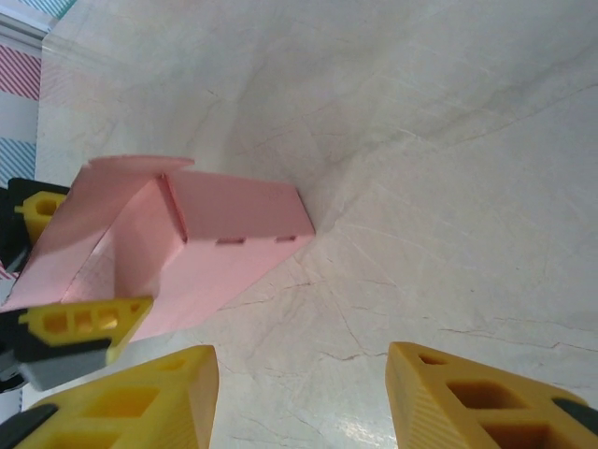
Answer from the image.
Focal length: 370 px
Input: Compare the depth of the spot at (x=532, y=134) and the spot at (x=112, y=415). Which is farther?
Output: The spot at (x=532, y=134).
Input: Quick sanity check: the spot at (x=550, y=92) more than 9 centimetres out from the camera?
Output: Yep.
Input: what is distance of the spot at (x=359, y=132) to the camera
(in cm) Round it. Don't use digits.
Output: Twenty-three centimetres.
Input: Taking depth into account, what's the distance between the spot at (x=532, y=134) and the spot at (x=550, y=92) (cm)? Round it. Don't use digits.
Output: Two centimetres.
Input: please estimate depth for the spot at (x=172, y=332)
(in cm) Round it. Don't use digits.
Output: Thirty-five centimetres.
